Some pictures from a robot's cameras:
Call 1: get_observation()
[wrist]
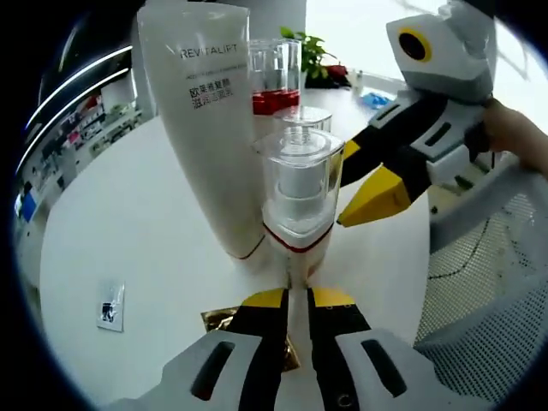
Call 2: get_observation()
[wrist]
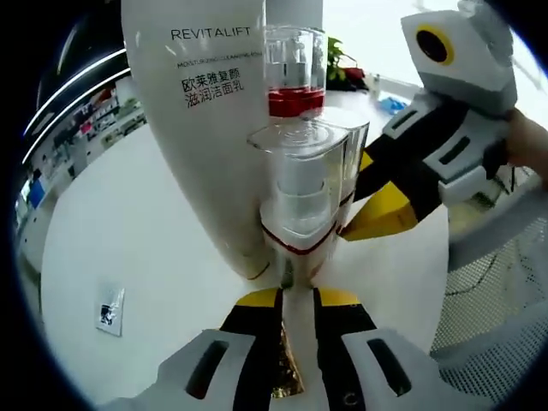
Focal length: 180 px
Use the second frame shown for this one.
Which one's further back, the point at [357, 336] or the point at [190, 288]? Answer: The point at [190, 288].
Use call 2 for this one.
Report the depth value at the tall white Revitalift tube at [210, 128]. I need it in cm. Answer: Roughly 4.6 centimetres.
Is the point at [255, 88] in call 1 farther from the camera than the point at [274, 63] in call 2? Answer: Yes.
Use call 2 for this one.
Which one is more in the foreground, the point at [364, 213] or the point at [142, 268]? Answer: The point at [364, 213].
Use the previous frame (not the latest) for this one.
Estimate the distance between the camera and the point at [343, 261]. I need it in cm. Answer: Roughly 15.9 centimetres.
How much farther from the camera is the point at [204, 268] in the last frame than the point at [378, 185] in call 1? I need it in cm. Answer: 5.1 centimetres.
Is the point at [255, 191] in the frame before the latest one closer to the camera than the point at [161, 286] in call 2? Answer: Yes.
